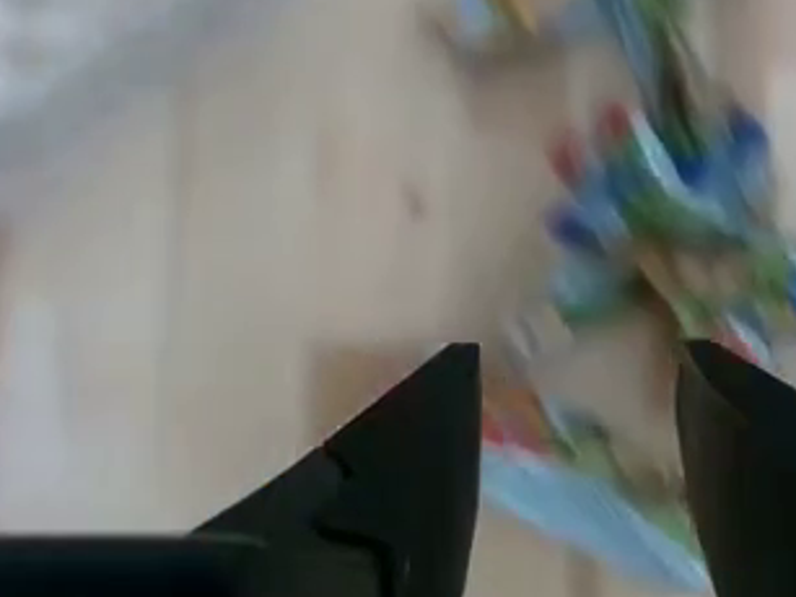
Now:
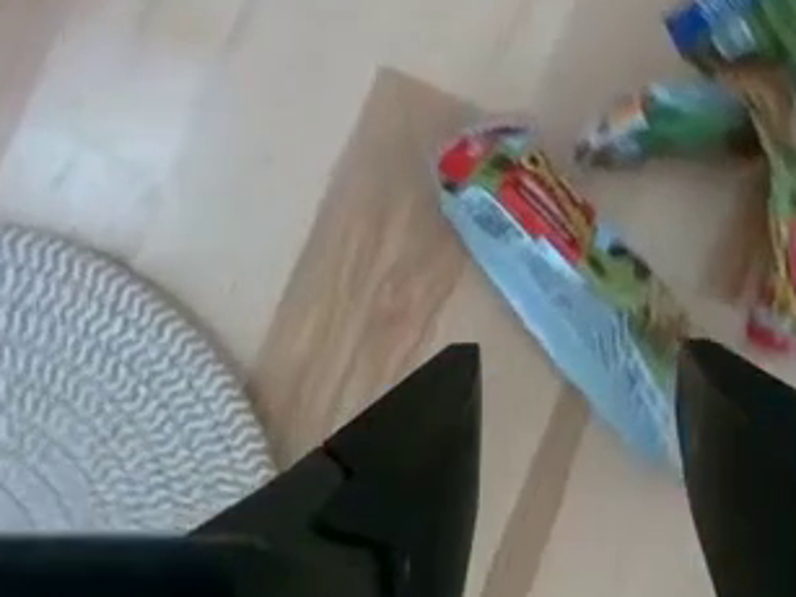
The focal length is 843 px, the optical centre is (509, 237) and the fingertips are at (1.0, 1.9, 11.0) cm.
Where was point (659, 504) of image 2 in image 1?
out of view
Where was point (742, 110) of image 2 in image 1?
[634, 270]
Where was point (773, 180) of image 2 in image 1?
[678, 315]
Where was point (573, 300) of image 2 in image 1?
[557, 485]
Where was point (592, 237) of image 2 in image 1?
[546, 419]
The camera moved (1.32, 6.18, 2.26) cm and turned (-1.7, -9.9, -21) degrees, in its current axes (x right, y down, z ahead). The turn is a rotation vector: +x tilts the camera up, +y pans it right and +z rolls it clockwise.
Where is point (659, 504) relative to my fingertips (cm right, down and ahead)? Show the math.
Same point in image 1: out of view, so can't triangulate
Estimated depth ≈ 26.4 cm
Right of the camera = (x − centre x) × depth / focal length = (659 − 509) × 26.4 / 843 = 4.7 cm
Down from the camera = (y − centre y) × depth / focal length = (504 − 237) × 26.4 / 843 = 8.4 cm
Offset = (right, down, depth) − fingertips = (4.7, 8.4, 26.4) − (1.0, 1.9, 11.0) = (3.7, 6.5, 15.4) cm
Is that point where the fingertips would close? no
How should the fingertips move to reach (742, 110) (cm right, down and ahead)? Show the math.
Same point in image 1: (634, 270)
Lens distortion: small
With the camera's turn undone = (634, 270) rotated by (1.7, 9.9, 21) degrees = (768, 318)
Disparity in y = 318 − 110 = 208 px
Pixels from centre = 318 − 237 = 81 px
Depth = (focal length × move down − pixels from centre × move ahead) / disparity = (843 × 6.18 − 81 × 2.26) / 208 = (5209.74 − 183.06) / 208 = 5026.68 / 208 = 24.2 cm
Right of the camera = (x − centre x) × depth / focal length = (742 − 509) × 24.2 / 843 = 6.7 cm
Down from the camera = (y − centre y) × depth / focal length = (110 − 237) × 24.2 / 843 = -3.6 cm
Offset = (right, down, depth) − fingertips = (6.7, -3.6, 24.2) − (1.0, 1.9, 11.0) = (5.7, -5.5, 13.2) cm
Is that point where the fingertips would close? no
